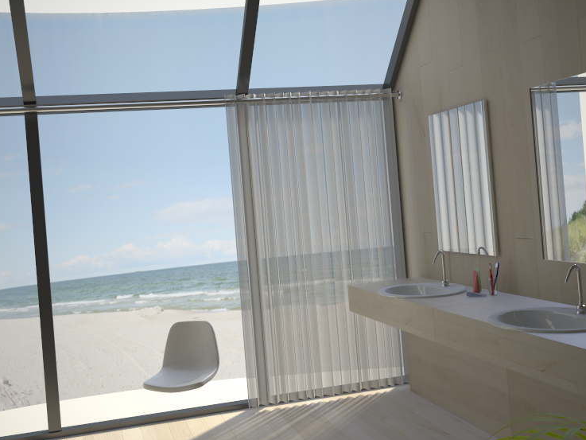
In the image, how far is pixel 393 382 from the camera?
4.95 meters

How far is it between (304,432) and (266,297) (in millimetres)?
916

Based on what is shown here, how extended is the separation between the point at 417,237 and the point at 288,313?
40.9 inches

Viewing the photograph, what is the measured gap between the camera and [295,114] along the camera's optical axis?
478 centimetres

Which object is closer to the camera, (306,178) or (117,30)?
(306,178)

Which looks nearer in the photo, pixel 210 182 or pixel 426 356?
pixel 426 356

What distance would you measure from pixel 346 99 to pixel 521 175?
1.52m

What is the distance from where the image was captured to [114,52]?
14.4 m

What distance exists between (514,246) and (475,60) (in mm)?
1074

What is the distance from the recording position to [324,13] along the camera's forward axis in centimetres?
1487

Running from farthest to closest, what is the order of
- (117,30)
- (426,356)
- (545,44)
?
(117,30), (426,356), (545,44)

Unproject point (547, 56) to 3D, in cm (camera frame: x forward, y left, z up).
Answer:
(341, -123, 79)

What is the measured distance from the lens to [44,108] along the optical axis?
4.27 meters

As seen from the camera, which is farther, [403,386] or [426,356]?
[403,386]

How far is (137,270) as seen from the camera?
14619 millimetres

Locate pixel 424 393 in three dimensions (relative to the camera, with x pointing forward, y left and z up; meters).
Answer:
(4.70, -0.87, -1.14)

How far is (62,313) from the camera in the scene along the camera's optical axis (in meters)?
14.2

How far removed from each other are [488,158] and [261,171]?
151 centimetres

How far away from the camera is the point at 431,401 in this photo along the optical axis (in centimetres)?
463

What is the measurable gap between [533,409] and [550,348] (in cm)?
97

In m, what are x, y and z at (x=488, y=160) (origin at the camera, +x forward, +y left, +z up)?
(3.94, -1.09, 0.33)

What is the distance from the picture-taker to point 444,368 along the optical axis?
441cm

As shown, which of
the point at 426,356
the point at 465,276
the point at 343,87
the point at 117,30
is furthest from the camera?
the point at 117,30
